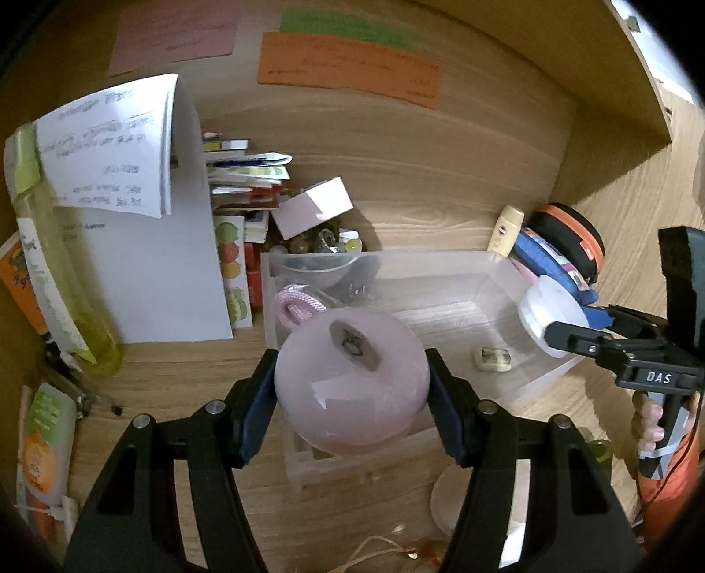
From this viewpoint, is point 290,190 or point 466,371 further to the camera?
point 290,190

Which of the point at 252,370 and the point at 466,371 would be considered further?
the point at 466,371

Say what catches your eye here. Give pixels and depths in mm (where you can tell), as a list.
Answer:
- small tile (493,358): 230 mm
- clear plastic bin (498,282)
- yellow-green bottle (53,273)

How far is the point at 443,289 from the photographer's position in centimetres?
29.0

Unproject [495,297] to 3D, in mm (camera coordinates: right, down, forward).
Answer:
(167, 14, 286)

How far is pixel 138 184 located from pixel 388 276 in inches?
8.61

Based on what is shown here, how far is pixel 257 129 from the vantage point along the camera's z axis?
0.768 ft

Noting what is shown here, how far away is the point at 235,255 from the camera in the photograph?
200 mm

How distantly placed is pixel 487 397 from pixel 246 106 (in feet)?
1.20

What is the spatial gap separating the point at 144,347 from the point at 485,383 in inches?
12.76

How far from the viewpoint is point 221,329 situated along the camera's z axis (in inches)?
8.62

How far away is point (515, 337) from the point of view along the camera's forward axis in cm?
26.0

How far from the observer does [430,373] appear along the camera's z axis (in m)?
0.10

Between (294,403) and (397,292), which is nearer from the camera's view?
(294,403)

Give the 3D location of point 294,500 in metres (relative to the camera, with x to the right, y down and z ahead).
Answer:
(-0.037, 0.138, 0.130)

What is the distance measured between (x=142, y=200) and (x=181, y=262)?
0.08m

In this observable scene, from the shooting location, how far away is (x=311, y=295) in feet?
0.58

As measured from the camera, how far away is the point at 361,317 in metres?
0.10
